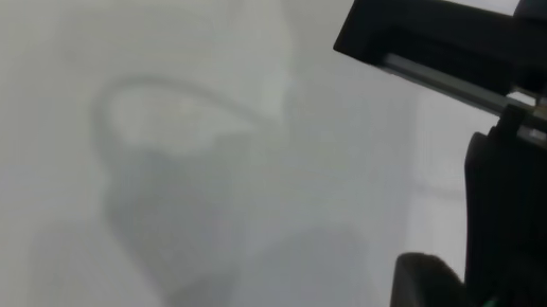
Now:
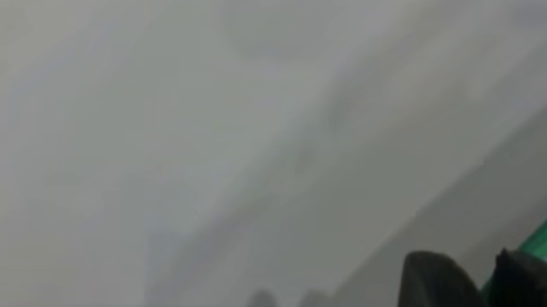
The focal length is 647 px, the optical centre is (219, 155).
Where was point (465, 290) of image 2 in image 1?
on the gripper
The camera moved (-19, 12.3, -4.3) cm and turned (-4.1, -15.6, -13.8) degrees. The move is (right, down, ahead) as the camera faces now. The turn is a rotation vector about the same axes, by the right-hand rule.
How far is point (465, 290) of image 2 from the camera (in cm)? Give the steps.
In image 1: it moves with the camera, so can't triangulate
Depth ≈ 10.8 cm
